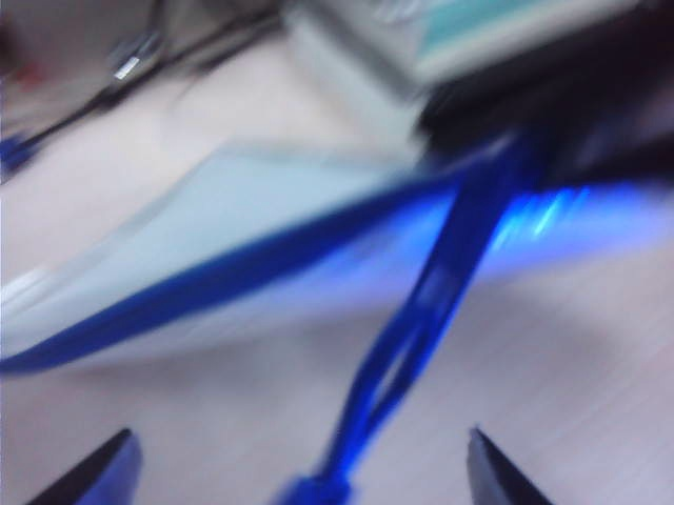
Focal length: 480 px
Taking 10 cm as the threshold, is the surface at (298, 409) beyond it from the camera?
yes
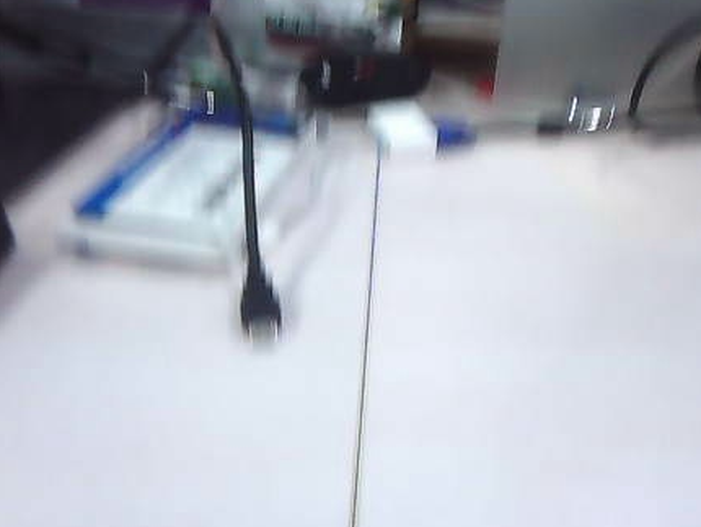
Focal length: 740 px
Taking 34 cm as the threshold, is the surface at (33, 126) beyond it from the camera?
yes
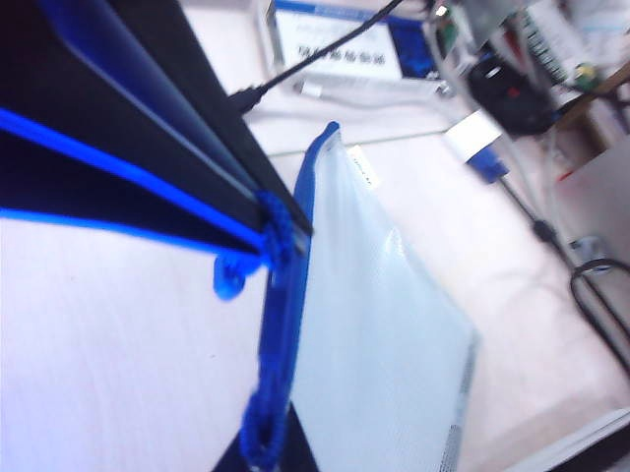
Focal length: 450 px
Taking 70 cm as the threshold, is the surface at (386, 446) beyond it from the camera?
no
